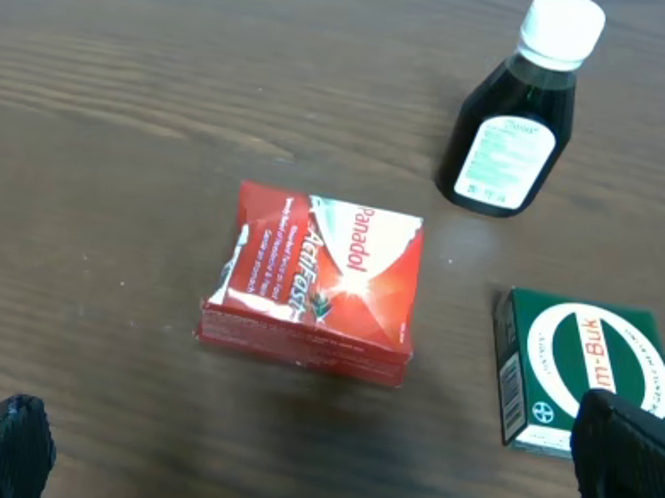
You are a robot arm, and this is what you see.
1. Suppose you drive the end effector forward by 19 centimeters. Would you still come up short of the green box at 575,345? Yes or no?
no
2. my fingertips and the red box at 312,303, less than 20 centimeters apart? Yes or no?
yes
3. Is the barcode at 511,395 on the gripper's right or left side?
right
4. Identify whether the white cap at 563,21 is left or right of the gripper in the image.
right
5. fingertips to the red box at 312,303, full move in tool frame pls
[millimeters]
6 millimeters to the right; 50 millimeters down; 111 millimeters forward
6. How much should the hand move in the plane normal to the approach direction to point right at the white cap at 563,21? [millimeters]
110 millimeters to the right; 49 millimeters up
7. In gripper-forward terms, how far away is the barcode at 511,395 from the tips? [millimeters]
97 millimeters
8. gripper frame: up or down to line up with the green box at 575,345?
down
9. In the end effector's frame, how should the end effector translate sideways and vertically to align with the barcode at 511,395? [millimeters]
85 millimeters to the right; 85 millimeters down
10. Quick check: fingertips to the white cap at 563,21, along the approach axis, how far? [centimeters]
17.0 centimeters
